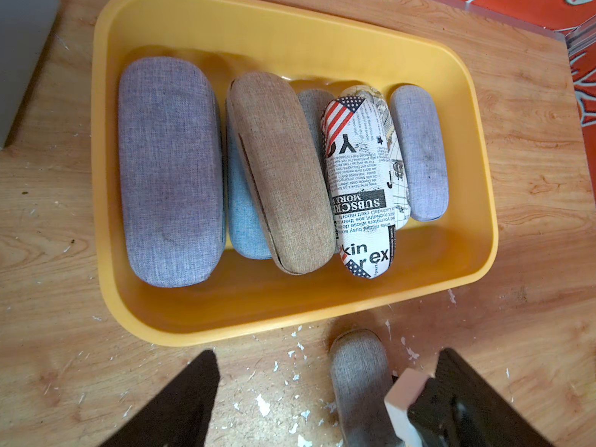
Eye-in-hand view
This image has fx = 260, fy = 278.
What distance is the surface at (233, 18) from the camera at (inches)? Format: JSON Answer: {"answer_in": 8.6}
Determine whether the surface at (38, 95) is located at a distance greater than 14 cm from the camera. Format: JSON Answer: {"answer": true}
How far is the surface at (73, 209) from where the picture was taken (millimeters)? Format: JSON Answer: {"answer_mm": 234}
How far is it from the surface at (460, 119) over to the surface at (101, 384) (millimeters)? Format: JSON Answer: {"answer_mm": 430}
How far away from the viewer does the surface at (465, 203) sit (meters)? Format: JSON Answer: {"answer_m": 0.289}
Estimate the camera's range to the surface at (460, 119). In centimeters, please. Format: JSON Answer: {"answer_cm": 28.6}
